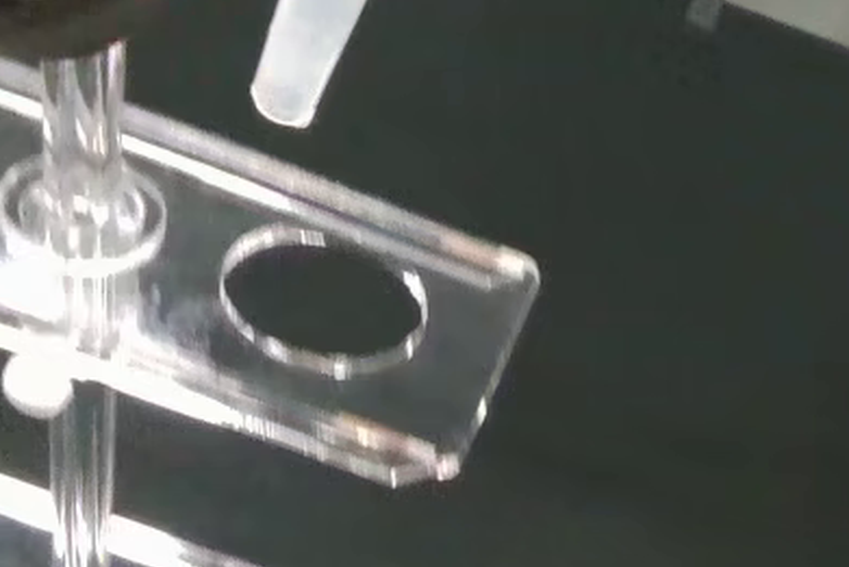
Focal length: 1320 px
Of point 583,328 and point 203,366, point 203,366 is higher.
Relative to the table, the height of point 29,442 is 0 mm.
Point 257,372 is 180 mm above the table.
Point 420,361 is 185 mm above the table.
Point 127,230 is 186 mm above the table.
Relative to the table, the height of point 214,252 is 185 mm.
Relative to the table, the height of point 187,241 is 185 mm.
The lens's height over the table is 391 mm.
